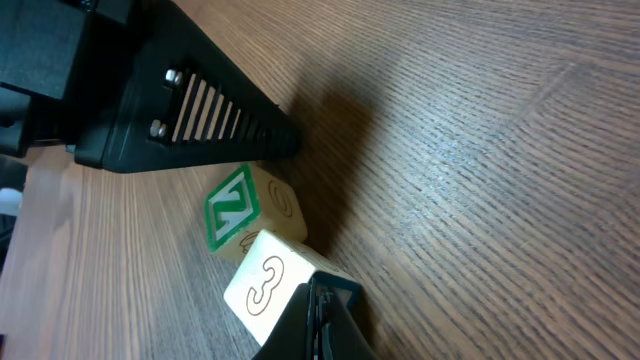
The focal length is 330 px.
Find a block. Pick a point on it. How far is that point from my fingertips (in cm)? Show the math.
Where the fingertips would meet: at (316, 298), depth ≈ 9.5 cm
Block: at (252, 205), depth ≈ 12.3 cm
Forward = object depth - fingertip depth = 12.3 - 9.5 = 2.8 cm
Right of the fingertips ≈ -2.4 cm
Down from the fingertips ≈ -2.5 cm
Straight-line distance = sqrt(forward^2 + right^2 + down^2) = sqrt(2.8^2 + (-2.4)^2 + (-2.5)^2) = 4.5 cm
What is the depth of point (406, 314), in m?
0.103
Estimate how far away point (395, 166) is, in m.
0.127
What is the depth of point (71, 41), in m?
0.095
